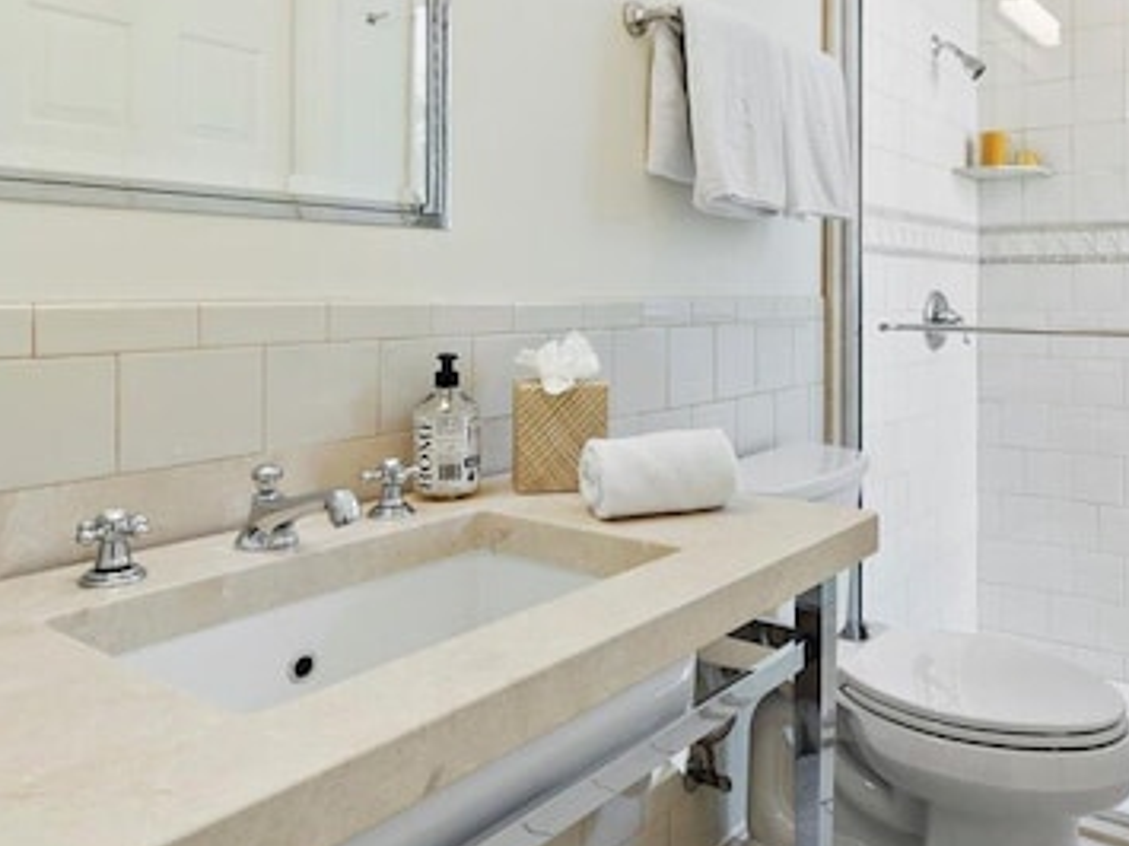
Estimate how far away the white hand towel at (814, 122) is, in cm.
169.7
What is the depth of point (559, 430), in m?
1.083
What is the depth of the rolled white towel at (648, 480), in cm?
97.6
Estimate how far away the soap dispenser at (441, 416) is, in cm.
104.4
